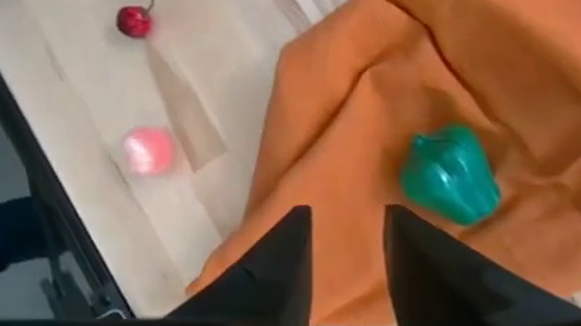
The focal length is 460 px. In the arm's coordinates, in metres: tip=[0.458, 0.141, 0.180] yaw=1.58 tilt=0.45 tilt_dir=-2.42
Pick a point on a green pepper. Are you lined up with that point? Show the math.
Green pepper: at (452, 174)
Going straight down, the gripper lands at: (411, 173)
Offset right in the image ~ 0.021 m
Offset up in the image ~ 0.000 m
Image right, in the arm's axes = (cos(yaw), sin(yaw)) = (cos(1.58), sin(1.58)) = (-0.009, 1.000)
Image up, in the arm's axes = (-sin(yaw), cos(yaw)) = (-1.000, -0.009)
Move = offset right * image right + offset up * image up = 0.021 * (-0.009, 1.000) + 0.000 * (-1.000, -0.009) = (0.000, 0.021) m
Goal = tip + move = (0.458, 0.141) + (0.000, 0.021) = (0.458, 0.162) m
Length of the move = sqrt(0.000**2 + 0.021**2) = 0.021 m
Lined up (within 0.02 m)? 0.021 >= 0.02, so no
